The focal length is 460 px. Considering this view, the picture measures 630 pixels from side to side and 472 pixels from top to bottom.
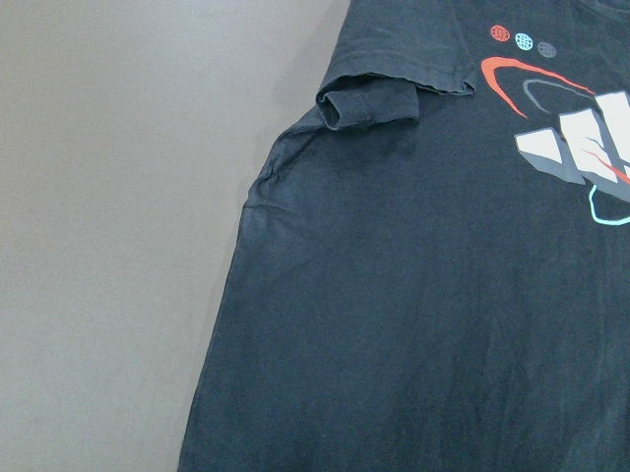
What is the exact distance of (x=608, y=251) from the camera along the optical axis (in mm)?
350

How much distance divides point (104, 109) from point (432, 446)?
11.86 inches

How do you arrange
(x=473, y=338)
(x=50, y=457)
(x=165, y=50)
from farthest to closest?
(x=165, y=50) > (x=473, y=338) > (x=50, y=457)

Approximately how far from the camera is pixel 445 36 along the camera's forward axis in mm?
375

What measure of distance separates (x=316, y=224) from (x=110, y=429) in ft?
0.556

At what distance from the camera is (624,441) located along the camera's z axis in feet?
0.986

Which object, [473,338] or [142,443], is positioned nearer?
[142,443]

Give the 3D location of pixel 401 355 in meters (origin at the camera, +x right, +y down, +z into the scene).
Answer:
(0.054, 0.074, 0.290)

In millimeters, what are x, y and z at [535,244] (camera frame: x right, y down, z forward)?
(163, 4, 338)

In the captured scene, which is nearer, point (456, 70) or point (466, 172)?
point (466, 172)

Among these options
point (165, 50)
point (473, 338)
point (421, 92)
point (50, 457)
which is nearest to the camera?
point (50, 457)

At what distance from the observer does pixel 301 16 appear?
367 millimetres

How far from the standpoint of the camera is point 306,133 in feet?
1.076

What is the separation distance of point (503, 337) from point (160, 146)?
263 millimetres

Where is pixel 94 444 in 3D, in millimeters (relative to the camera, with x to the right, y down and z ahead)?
(-117, 109, 242)

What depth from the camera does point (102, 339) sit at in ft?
0.851

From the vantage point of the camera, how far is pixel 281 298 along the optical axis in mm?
287

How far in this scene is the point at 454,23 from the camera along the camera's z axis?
38.6cm

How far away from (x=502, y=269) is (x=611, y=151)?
6.31 inches

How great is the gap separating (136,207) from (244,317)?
0.097 meters

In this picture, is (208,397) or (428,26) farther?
(428,26)

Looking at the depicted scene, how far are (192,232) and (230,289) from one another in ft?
0.146

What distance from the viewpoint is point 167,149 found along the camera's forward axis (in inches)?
12.03
